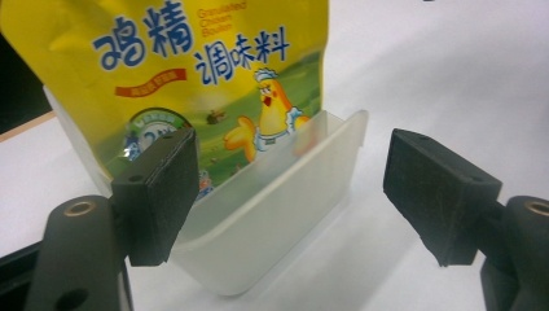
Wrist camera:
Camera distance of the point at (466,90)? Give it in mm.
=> It's 288 millimetres away.
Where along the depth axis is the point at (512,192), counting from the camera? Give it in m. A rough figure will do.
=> That's 0.20 metres.
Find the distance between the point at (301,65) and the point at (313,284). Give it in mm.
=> Approximately 138 millimetres.
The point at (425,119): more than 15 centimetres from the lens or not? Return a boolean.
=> true
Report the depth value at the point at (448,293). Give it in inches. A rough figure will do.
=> Approximately 6 inches.
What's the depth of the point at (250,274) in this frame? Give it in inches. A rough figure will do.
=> Roughly 7 inches.
